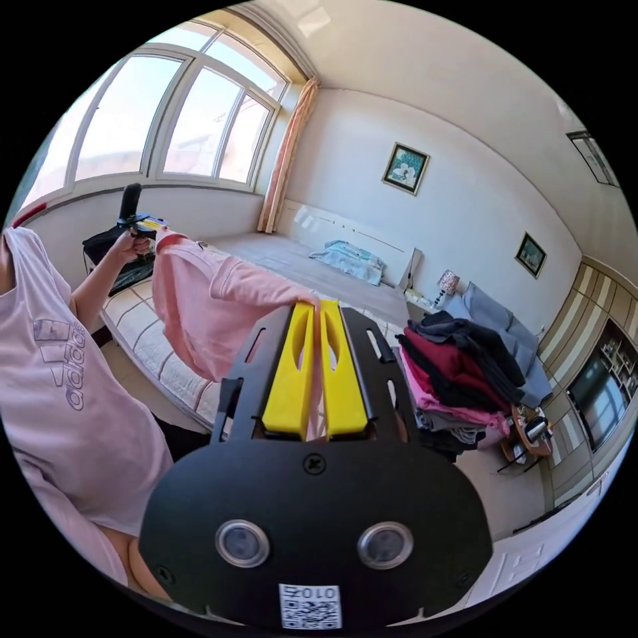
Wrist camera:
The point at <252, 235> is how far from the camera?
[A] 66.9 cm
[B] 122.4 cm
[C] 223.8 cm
[C]

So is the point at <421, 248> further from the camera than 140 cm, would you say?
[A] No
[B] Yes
[B]

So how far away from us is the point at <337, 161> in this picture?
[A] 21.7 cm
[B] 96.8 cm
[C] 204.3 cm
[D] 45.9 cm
[C]

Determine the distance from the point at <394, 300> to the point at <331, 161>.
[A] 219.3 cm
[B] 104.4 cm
[A]

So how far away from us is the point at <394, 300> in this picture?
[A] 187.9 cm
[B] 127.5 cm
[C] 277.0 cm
[A]

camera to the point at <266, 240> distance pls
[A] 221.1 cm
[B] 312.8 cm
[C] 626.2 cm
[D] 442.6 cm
[A]

